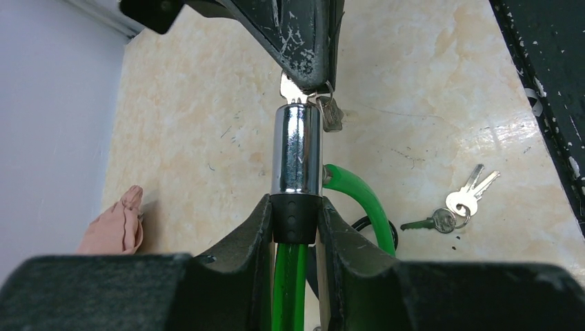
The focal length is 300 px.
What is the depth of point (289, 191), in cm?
11.8
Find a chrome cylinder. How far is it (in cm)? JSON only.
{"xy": [297, 161], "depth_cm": 12.0}
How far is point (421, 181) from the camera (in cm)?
25.4
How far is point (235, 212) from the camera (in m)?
0.37
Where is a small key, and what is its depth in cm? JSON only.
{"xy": [441, 222], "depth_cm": 23.6}
